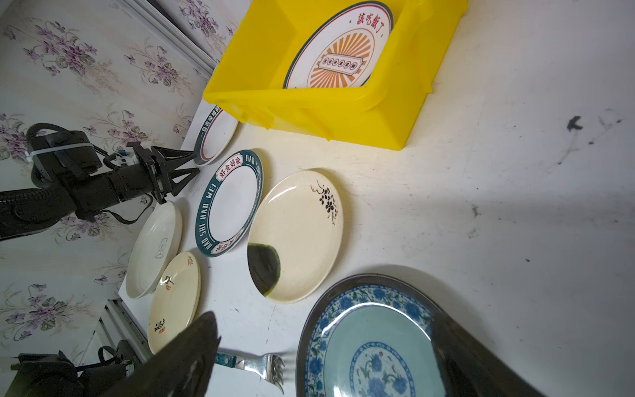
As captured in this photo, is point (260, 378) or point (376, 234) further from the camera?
point (260, 378)

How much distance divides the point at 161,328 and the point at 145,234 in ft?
0.833

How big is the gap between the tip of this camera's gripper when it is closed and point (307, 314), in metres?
0.162

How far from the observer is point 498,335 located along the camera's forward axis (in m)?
0.151

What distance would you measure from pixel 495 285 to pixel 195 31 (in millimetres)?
937

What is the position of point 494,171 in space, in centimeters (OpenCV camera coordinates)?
(14.3, -2.0, 18.5)

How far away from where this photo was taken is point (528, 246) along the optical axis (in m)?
0.157

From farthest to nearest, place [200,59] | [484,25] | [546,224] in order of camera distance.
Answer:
[200,59]
[484,25]
[546,224]

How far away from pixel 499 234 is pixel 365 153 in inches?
5.86

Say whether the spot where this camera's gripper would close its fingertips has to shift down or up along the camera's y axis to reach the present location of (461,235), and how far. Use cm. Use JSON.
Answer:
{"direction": "up", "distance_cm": 2.1}

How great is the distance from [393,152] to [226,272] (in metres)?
0.294

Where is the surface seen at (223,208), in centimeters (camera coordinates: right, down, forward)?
(-17.8, 2.0, 40.4)

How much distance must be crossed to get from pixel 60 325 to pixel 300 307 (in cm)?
70.0

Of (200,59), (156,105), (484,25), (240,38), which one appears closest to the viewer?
(484,25)

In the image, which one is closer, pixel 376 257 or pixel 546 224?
pixel 546 224

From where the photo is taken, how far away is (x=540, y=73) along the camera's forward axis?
0.621 ft

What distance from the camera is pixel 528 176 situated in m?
0.170

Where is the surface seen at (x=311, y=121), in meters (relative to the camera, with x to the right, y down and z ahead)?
(-0.012, -0.081, 0.260)

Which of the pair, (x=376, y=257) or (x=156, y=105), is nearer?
(x=376, y=257)

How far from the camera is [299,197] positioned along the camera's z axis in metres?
0.302

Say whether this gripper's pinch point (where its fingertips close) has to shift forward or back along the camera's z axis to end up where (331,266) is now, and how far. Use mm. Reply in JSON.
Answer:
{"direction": "forward", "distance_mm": 130}

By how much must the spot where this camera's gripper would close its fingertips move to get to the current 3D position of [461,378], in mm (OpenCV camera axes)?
(50, 9, -17)

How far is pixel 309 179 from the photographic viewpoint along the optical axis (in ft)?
0.956

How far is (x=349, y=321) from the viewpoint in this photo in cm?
20.8

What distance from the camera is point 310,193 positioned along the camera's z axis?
0.959 ft

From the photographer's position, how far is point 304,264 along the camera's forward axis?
0.861 ft

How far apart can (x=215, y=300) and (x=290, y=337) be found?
0.513 ft
